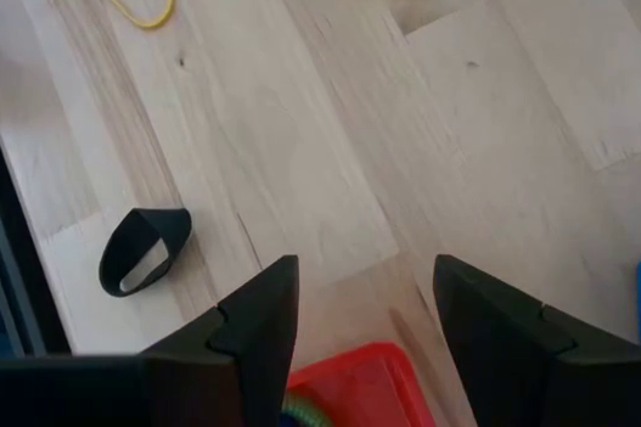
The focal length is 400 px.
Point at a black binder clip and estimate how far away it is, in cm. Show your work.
Pixel: (142, 252)
Edge pixels: (110, 294), (170, 209)
Apparent size = √((170 - 110)² + (294 - 209)²) = 104 px
Real size ≈ 5.1 cm
Depth = focal length · real size / apparent size = 400 · 5.1 / 104 = 19.6 cm
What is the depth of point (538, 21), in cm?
18.7
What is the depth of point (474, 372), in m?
0.083
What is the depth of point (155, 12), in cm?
22.0
